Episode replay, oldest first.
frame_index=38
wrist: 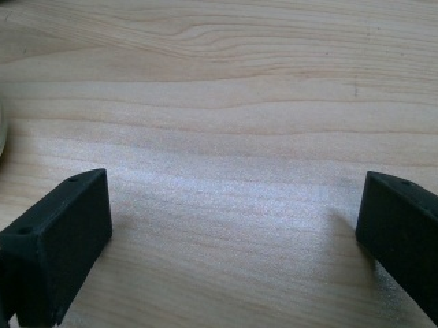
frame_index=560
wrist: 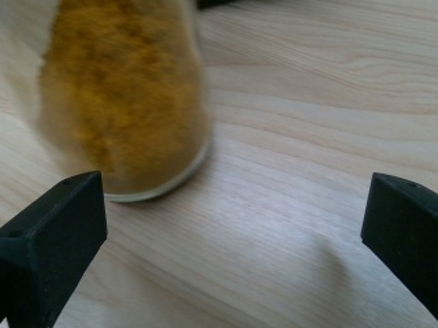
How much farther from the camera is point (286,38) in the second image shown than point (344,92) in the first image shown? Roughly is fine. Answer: 3cm
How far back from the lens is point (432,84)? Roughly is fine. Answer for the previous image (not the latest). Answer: 7cm
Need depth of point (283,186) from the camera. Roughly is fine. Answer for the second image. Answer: 7cm
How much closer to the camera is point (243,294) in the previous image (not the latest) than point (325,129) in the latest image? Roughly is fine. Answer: 3cm
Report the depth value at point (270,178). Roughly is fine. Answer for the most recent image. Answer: 7cm
